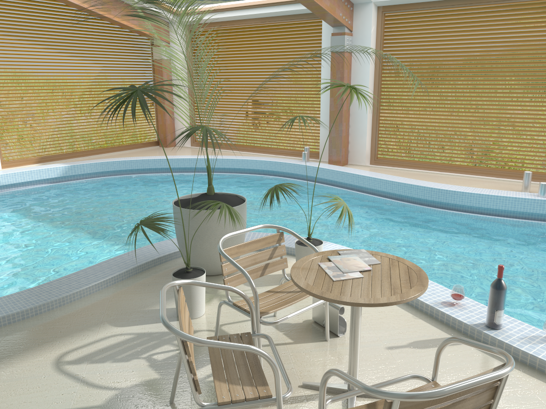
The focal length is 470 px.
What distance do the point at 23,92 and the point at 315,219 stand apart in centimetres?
696

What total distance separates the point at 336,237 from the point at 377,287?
12.3ft

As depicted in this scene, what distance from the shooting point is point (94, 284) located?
388 centimetres

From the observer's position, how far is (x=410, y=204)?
7568 millimetres

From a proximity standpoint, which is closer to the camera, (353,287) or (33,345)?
(353,287)

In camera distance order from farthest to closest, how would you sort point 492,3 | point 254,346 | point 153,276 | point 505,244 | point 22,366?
point 492,3 > point 505,244 > point 153,276 > point 22,366 > point 254,346

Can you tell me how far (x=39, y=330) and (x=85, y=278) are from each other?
0.71 meters

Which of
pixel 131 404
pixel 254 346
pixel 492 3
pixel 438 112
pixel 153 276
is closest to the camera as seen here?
pixel 254 346

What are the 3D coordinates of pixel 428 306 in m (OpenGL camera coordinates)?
(1.15, -0.75, -3.49)

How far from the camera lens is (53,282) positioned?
12.8 ft

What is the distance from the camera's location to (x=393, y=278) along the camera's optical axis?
238 cm

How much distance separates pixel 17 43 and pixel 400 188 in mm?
8074

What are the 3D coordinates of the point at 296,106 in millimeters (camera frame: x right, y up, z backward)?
(521, 2199, -10629)

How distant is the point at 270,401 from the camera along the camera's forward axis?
6.70 ft

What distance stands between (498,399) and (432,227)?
15.8 ft

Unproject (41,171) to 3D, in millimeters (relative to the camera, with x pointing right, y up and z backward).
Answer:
(-4390, 633, -8980)

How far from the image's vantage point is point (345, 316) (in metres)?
3.49

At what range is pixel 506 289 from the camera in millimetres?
3069

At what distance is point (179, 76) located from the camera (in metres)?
3.56

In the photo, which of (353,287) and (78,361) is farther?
(78,361)

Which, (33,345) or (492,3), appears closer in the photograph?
(33,345)

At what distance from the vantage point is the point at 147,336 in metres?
3.23

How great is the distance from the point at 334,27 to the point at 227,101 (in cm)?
372
